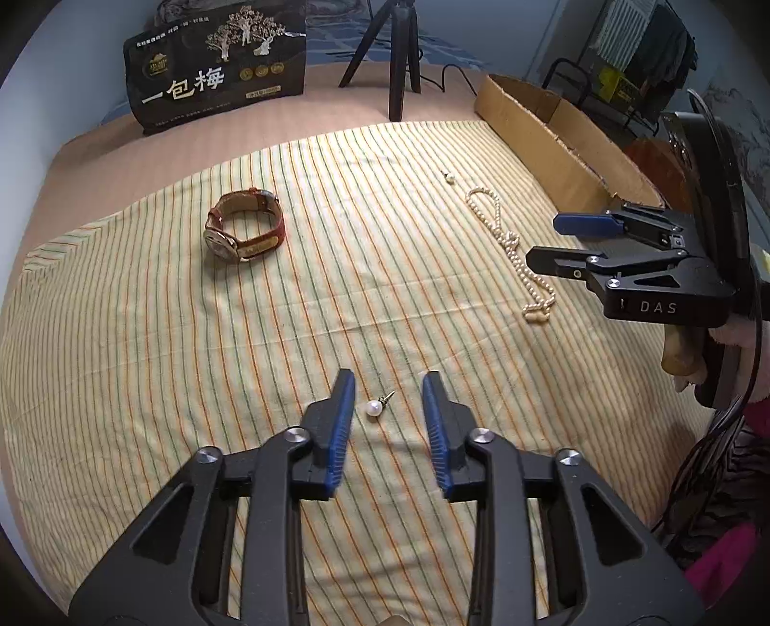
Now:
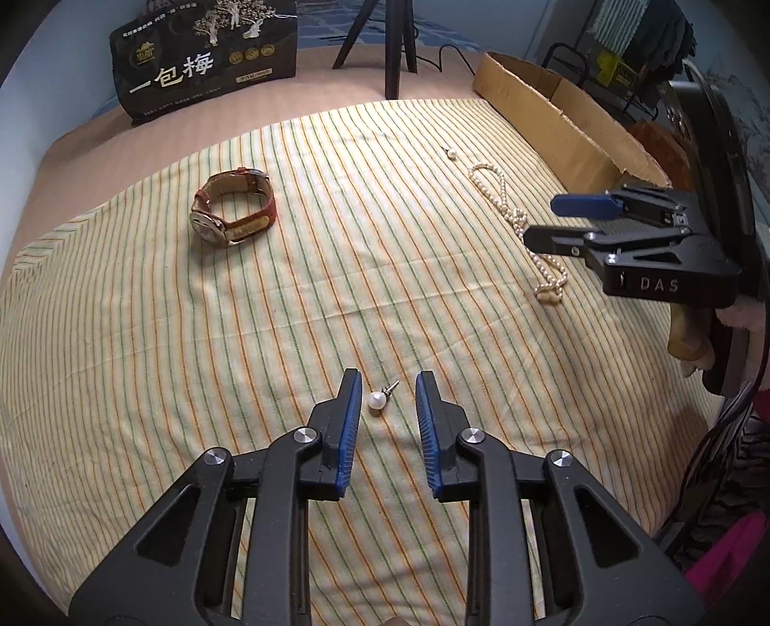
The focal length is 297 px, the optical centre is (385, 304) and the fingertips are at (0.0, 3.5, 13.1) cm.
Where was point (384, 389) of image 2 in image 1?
[380, 398]
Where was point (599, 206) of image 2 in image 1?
[600, 225]
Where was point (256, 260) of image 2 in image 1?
[266, 277]
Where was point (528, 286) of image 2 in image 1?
[517, 306]
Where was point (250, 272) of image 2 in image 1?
[260, 288]
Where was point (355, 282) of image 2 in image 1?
[357, 300]
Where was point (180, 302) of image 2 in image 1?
[194, 313]
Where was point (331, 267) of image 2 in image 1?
[335, 285]
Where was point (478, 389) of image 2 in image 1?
[466, 400]
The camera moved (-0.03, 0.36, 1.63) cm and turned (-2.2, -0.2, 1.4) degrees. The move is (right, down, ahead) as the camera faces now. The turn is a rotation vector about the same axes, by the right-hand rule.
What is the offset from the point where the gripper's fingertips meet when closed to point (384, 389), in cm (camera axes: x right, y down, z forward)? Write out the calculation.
Same point in image 1: (380, 398)
Lens distortion: small
Without the rotation = (380, 398) rotated by (2.2, 0.2, -1.4) degrees = (383, 386)
Shift in y = 386 − 389 = -3 px, too small to triangulate
Depth by eye ≈ 14.0 cm
Right of the camera = (x − centre x) × depth / focal length = (384 − 385) × 14.0 / 297 = 0.0 cm
Down from the camera = (y − centre y) × depth / focal length = (389 − 304) × 14.0 / 297 = 4.0 cm
Offset = (right, down, depth) − fingertips = (0.0, 4.0, 14.0) − (0.0, 3.5, 13.1) = (0.0, 0.5, 0.9) cm
Would closing now pinch that exact spot? maybe
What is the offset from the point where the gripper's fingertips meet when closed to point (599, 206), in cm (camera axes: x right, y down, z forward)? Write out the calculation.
Same point in image 1: (600, 225)
Lens distortion: too large to triangulate
Depth by eye ≈ 16.8 cm
Right of the camera ≈ 15.7 cm
Down from the camera ≈ -7.2 cm
Offset = (right, down, depth) − fingertips = (15.7, -7.2, 16.8) − (0.0, 3.5, 13.1) = (15.7, -10.7, 3.7) cm
Would closing now pinch that exact spot? no
